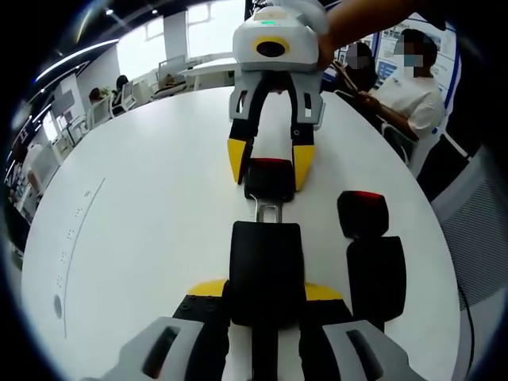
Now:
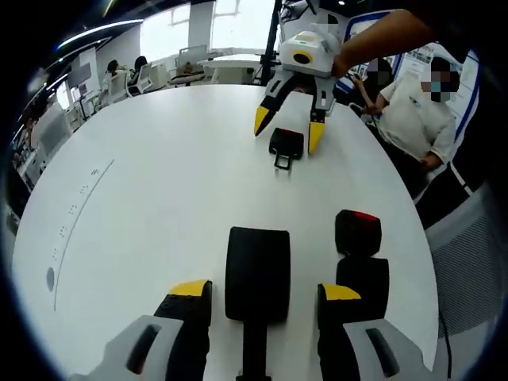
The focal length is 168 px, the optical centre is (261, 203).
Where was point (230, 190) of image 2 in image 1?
[224, 190]
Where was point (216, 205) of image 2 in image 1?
[211, 207]
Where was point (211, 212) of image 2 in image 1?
[207, 215]
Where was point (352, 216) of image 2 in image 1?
[354, 196]
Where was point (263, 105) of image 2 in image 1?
moved
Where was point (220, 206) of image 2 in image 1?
[215, 208]
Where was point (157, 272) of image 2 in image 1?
[159, 285]
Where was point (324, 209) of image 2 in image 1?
[324, 194]
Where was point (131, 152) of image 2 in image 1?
[121, 169]
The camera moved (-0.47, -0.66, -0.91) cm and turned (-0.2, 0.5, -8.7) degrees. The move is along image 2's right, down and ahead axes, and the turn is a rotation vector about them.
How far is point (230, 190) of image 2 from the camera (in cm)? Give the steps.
Same point in image 1: (224, 190)
Lens distortion: small
Without the rotation = (224, 190) rotated by (0.2, -0.5, 8.7) degrees = (225, 184)
Disparity in y = 184 - 190 = -6 px, too small to triangulate
Depth ≈ 19.8 cm
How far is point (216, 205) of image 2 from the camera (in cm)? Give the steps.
Same point in image 1: (211, 207)
Lens distortion: small
Without the rotation = (211, 207) rotated by (0.2, -0.5, 8.7) degrees = (209, 199)
Disparity in x = 209 - 216 = -7 px, too small to triangulate
Depth ≈ 18.4 cm
